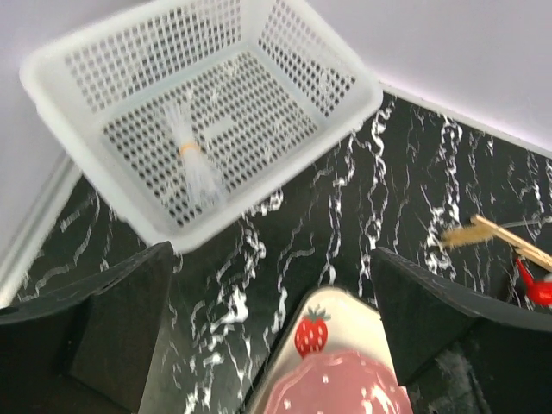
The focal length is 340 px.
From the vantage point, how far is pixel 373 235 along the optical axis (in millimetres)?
482

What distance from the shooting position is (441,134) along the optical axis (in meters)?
0.575

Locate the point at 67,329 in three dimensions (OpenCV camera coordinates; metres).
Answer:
(-0.045, 0.026, 0.072)

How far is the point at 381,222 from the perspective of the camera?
0.492 metres

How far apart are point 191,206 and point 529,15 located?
0.504 metres

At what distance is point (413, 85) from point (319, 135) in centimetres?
21.4

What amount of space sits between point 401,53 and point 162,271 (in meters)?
0.538

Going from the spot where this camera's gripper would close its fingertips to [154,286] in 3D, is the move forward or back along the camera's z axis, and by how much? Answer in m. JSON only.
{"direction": "back", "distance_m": 0.024}

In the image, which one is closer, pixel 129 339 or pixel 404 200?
pixel 129 339

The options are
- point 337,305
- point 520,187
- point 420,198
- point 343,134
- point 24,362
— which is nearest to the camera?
point 24,362

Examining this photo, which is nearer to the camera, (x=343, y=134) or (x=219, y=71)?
(x=343, y=134)

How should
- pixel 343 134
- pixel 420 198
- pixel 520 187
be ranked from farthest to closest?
pixel 520 187, pixel 420 198, pixel 343 134

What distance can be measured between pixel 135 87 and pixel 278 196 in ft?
0.790

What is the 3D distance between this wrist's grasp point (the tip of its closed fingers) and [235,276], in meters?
0.281

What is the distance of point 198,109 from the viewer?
475 mm

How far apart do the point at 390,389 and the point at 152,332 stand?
0.371 meters

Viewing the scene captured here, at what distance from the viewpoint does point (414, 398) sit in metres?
0.104

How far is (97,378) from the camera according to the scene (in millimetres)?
85

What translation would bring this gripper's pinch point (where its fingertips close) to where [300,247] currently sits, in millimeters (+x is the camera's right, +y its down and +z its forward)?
(33, 30, 302)

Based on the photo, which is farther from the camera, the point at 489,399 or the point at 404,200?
the point at 404,200

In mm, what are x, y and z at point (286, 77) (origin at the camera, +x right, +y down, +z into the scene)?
(15, -205, 517)

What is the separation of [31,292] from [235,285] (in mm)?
222

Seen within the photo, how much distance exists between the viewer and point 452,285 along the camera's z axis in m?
0.100

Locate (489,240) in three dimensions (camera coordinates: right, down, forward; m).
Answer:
(0.335, 0.047, 0.526)

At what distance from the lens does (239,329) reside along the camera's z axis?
15.73 inches

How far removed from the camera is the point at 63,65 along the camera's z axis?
0.358 meters

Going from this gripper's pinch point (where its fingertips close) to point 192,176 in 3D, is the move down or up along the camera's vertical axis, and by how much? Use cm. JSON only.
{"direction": "up", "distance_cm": 6.3}
